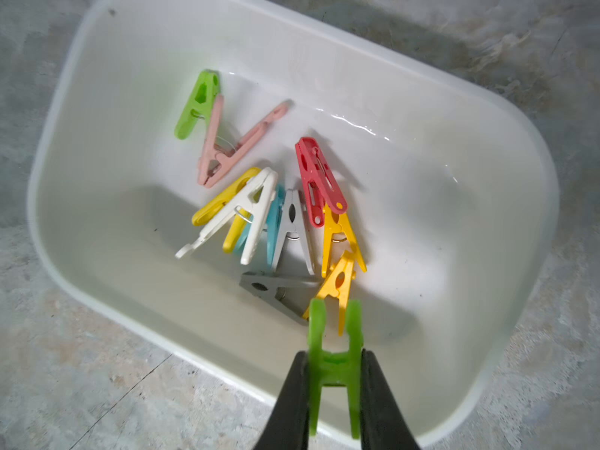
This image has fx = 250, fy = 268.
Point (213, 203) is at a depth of 18.4 centimeters.
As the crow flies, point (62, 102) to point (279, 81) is 12.0 centimeters.
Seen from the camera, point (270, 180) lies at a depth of 17.2 centimeters.
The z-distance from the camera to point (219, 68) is 18.8 centimeters.
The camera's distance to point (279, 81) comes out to 18.0 centimeters.
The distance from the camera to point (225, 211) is 17.6 centimeters.
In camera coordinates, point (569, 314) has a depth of 15.1 centimeters.
